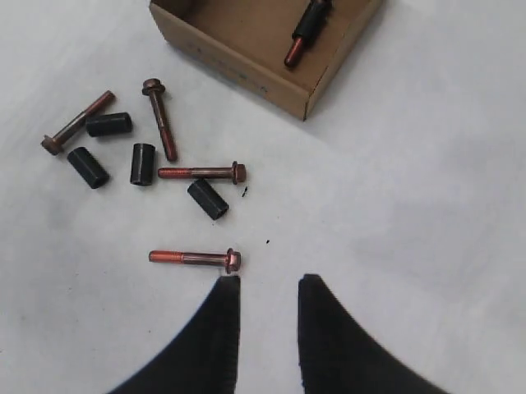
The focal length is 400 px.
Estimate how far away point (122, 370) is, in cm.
31.1
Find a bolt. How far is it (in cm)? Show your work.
Location: (154, 89)
Endpoints: (151, 79), (165, 154)
Apparent size = sqrt((165 - 151)^2 + (154 - 79)^2) = 76 px
Physical size: about 6.5 cm
Distance from the camera = focal length * physical size / apparent size = 400 * 6.5 / 76 = 34.2 cm
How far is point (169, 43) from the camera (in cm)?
36.2
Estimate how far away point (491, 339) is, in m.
0.310
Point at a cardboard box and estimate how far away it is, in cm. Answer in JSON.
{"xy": [240, 37], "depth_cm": 36.4}
